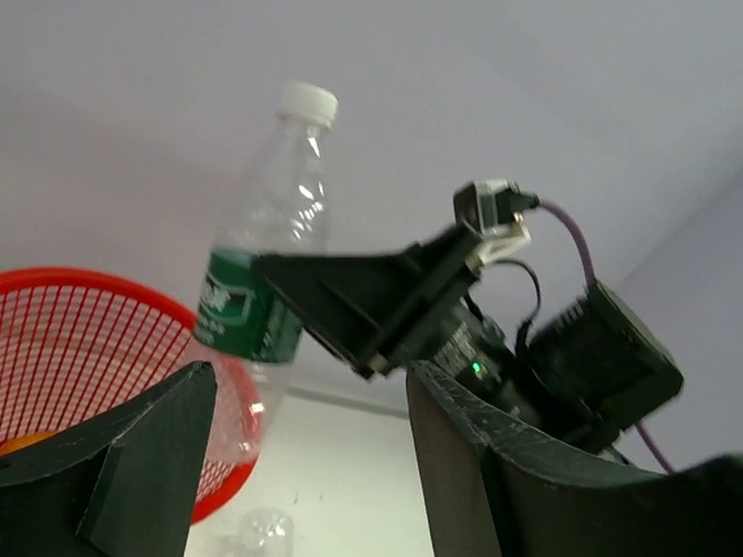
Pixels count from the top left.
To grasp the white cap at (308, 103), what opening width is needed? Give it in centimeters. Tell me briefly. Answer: The width of the white cap at (308, 103) is 1.9 centimeters.
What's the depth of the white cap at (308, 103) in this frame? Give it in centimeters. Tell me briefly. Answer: The distance from the camera to the white cap at (308, 103) is 28.4 centimeters.
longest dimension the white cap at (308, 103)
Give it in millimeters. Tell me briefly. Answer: Tip to tip, the white cap at (308, 103) measures about 32 millimeters.
